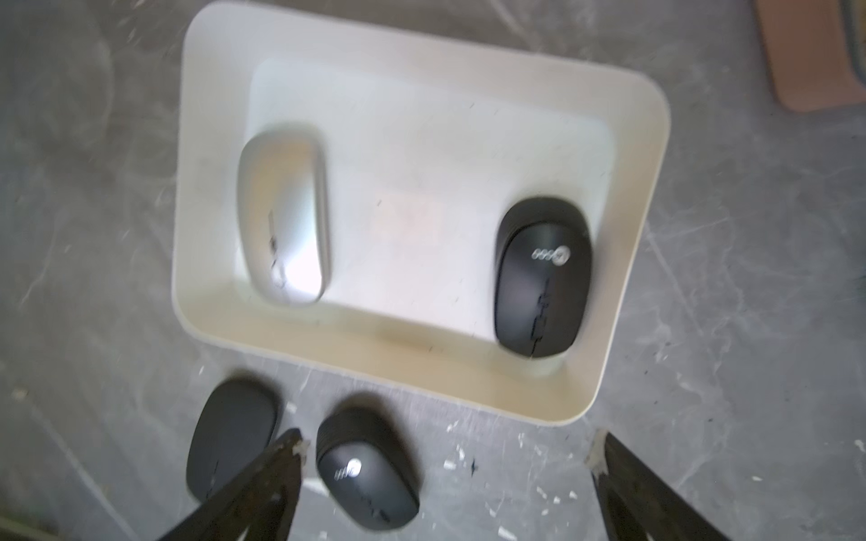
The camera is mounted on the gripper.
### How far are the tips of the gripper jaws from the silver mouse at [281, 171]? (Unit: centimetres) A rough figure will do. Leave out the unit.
19

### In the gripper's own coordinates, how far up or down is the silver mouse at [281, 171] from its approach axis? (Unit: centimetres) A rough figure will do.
up 5

